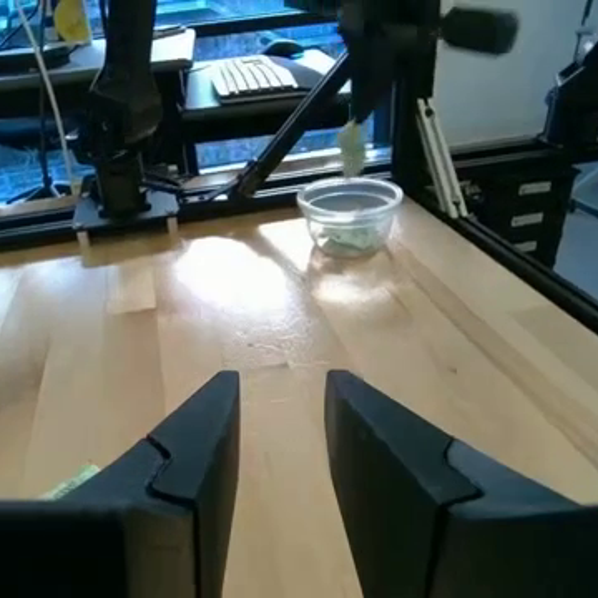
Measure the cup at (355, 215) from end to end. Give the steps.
Actual size ≈ 8.4 cm
Edges: (303, 215), (394, 215)
Size in pixels = 394 - 303 = 91 px
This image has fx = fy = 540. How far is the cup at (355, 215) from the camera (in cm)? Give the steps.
Depth = focal length * actual size / size in pixels = 540 * 8.4 / 91 = 49.8 cm
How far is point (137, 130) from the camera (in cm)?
55.5
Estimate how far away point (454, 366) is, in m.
0.38
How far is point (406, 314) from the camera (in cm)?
43.4
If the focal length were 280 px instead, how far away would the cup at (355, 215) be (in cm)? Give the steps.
Depth = focal length * actual size / size in pixels = 280 * 8.4 / 91 = 25.8 cm
